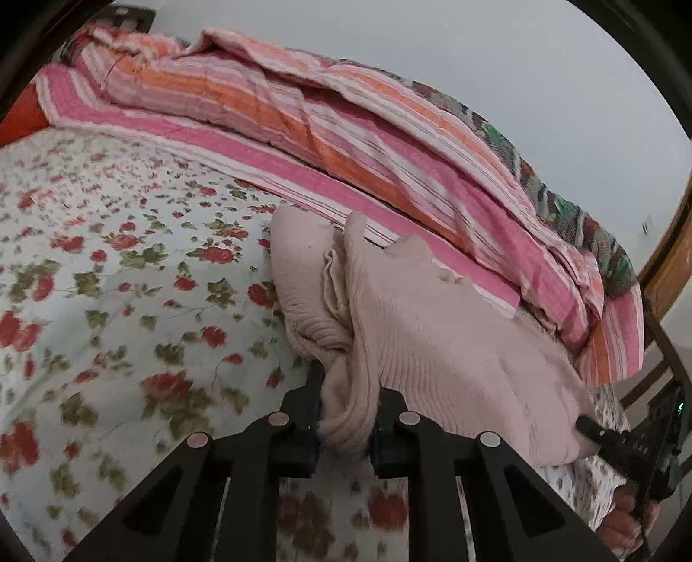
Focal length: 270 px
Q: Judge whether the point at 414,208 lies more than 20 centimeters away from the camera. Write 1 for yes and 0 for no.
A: 1
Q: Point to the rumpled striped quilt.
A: 346,143
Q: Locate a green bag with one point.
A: Green bag not visible.
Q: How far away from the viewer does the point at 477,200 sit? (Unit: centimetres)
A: 36.3 centimeters.
